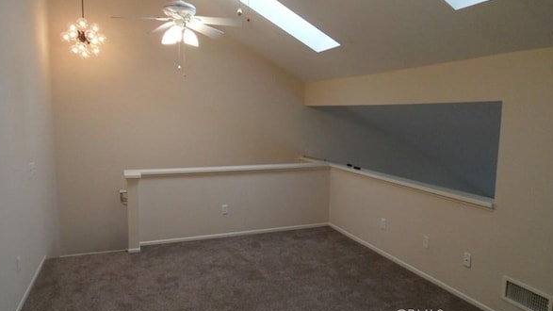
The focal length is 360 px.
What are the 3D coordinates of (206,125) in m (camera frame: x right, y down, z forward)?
(-1.10, -0.47, 5.63)

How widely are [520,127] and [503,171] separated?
37 cm

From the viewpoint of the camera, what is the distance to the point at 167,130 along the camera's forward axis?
17.8 feet

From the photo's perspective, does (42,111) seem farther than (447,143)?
No

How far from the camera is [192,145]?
5.58 metres

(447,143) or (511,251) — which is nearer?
(511,251)

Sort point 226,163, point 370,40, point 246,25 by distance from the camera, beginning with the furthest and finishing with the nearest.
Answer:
point 226,163
point 246,25
point 370,40

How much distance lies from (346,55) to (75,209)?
4295 mm

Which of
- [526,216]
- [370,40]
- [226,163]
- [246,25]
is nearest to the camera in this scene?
[526,216]

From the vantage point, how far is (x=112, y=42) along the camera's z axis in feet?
16.5

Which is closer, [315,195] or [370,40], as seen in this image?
[370,40]

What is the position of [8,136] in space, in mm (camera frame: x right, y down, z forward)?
(-1987, -143, 2621)

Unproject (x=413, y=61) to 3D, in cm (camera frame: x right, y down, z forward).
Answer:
(138, -95, 364)

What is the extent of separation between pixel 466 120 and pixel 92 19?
5.19 m

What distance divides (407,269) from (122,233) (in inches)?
160

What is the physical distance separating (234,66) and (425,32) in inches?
128

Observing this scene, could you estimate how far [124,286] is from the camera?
10.7 ft

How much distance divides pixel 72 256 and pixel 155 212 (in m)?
0.99

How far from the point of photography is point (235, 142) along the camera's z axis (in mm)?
5841

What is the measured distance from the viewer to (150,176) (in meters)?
4.10

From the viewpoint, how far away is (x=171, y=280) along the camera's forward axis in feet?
11.1

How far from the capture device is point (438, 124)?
5126 millimetres

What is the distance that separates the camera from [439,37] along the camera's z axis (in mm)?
3060
